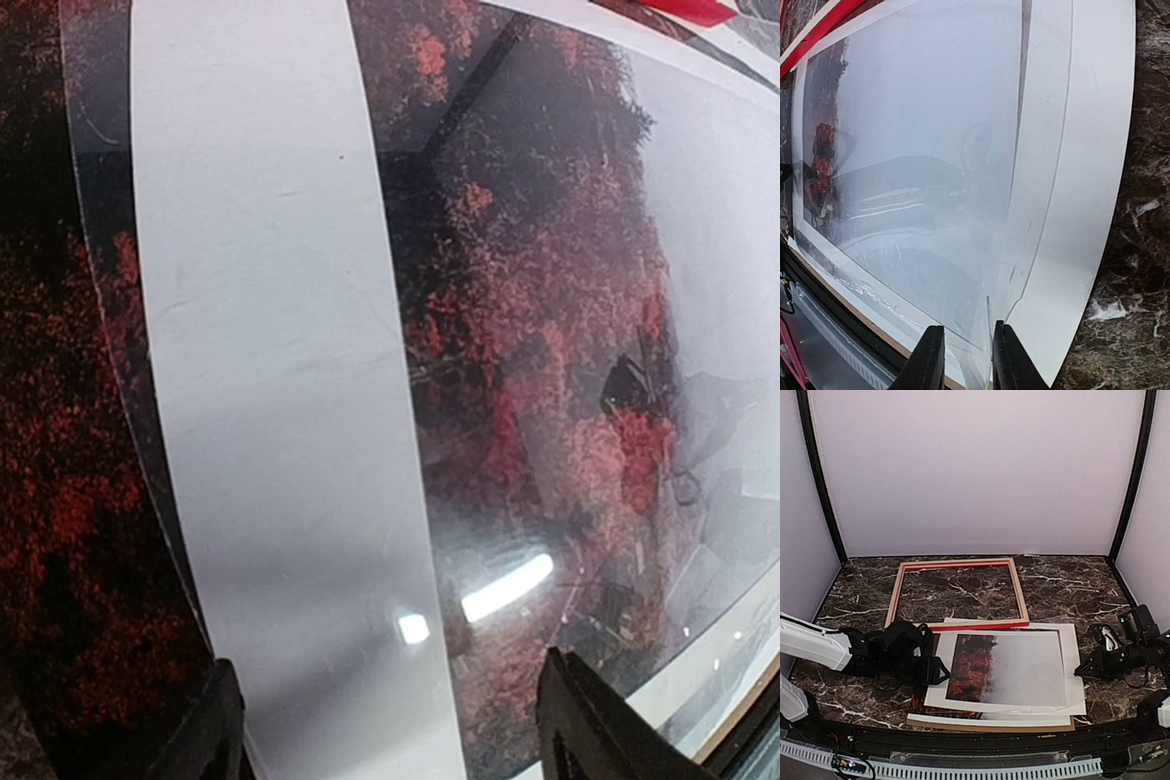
Is the separation between the mat at (262, 325) and the camera under 0.043 meters?

No.

Compute the depth of the surface at (392, 550) in camera coordinates. Report lengths in meters. Leave out the unit.

0.113

What margin of depth does the surface at (565, 228) have over the surface at (405, 676)? Report lengths in meters. Leave out the unit.

0.028

What depth would a depth sensor at the camera report for the surface at (229, 661)? Report lengths in meters. Leave out the unit.

0.088

How far does the surface at (551, 501) lie from the point of view of this shot? Report lengths in meters. Leave out the unit.

0.136

What's the length of the vector from the mat at (262, 325) to the surface at (392, 550)? Report lengths in meters. Leave out the unit.

0.053

Pick the nearer of the surface at (436, 439) and the surface at (655, 602).

surface at (436, 439)

